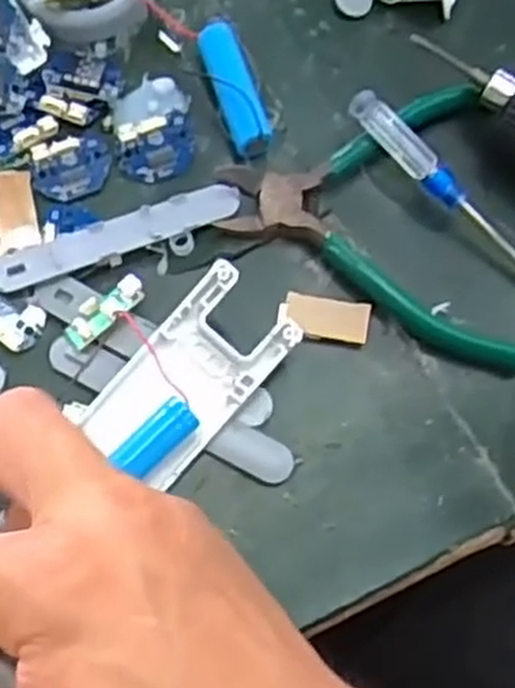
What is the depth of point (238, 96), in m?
0.316
